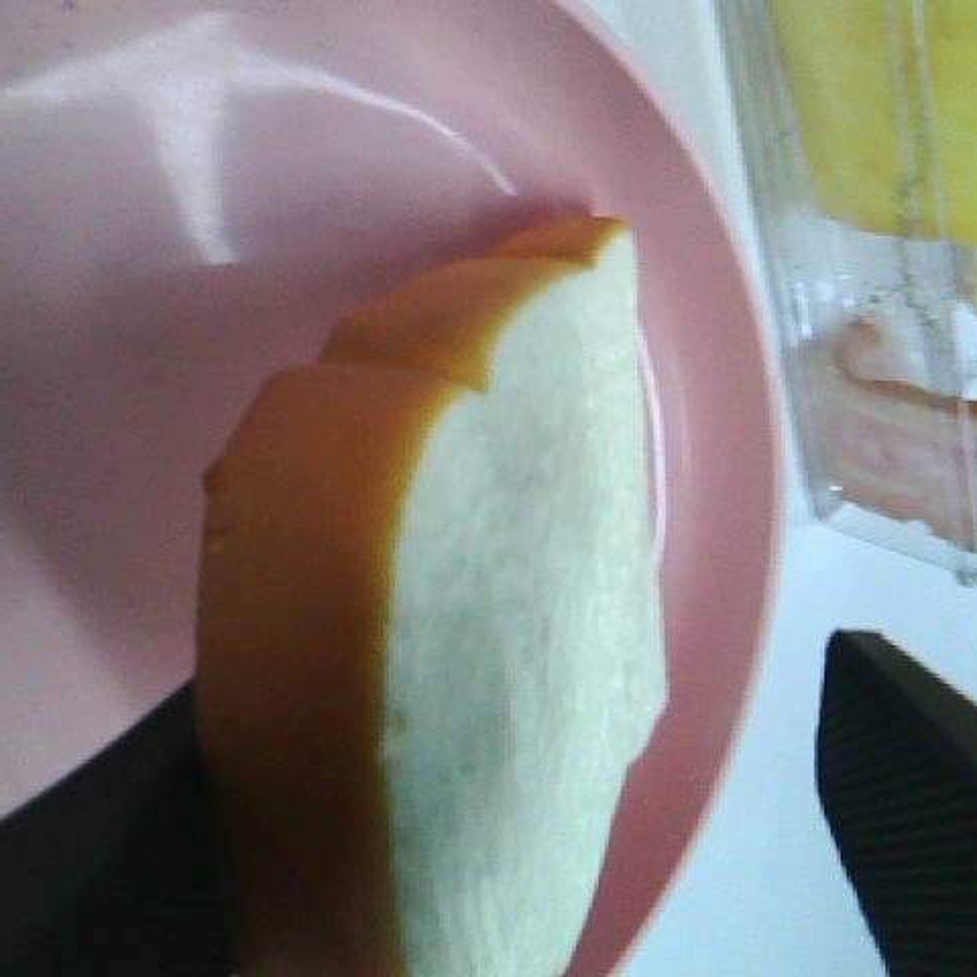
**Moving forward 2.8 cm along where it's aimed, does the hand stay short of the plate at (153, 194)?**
Yes.

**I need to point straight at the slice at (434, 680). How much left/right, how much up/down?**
Left by 1.1 cm, up by 1.9 cm.

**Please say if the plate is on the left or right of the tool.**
Left.

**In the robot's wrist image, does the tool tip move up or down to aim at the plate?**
Up.

